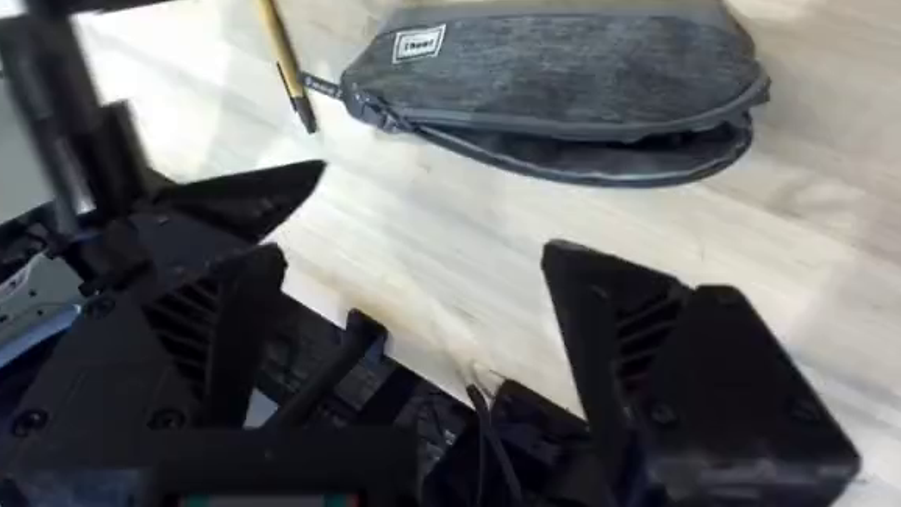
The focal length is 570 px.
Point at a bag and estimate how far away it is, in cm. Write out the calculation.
Pixel: (586, 91)
Edge pixels: (335, 92), (767, 92)
Span in pixels = 767 − 335 = 432 px
Actual span ≈ 22.9 cm
Depth = focal length × actual span ÷ span in pixels = 570 × 22.9 ÷ 432 = 30.2 cm
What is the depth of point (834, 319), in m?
0.337
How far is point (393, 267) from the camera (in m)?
0.523
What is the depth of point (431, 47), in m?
0.332
